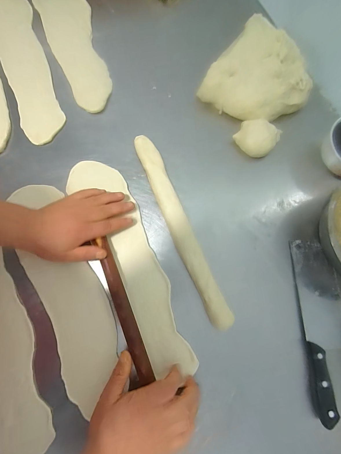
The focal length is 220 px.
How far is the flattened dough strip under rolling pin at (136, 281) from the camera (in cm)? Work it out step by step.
Edges: (84, 161), (187, 375)
Actual size ≈ 39.6 cm
Size in pixels = sqrt((187 - 84)^2 + (375 - 161)^2) = 237 px
Distance from the camera = focal length * actual size / size in pixels = 220 * 39.6 / 237 = 36.8 cm
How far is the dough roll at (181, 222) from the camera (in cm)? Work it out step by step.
Edges: (138, 136), (226, 329)
Actual size ≈ 36.0 cm
Size in pixels = sqrt((226 - 138)^2 + (329 - 136)^2) = 212 px
Distance from the camera = focal length * actual size / size in pixels = 220 * 36.0 / 212 = 37.4 cm
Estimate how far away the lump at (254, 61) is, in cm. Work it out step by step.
Edges: (284, 31), (219, 111)
Actual size ≈ 19.5 cm
Size in pixels = sqrt((284 - 219)^2 + (111 - 31)^2) = 103 px
Distance from the camera = focal length * actual size / size in pixels = 220 * 19.5 / 103 = 41.7 cm
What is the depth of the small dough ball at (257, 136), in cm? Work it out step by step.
Edges: (241, 123), (275, 146)
Actual size ≈ 7.5 cm
Size in pixels = sqrt((275 - 241)^2 + (146 - 123)^2) = 41 px
Distance from the camera = focal length * actual size / size in pixels = 220 * 7.5 / 41 = 40.2 cm
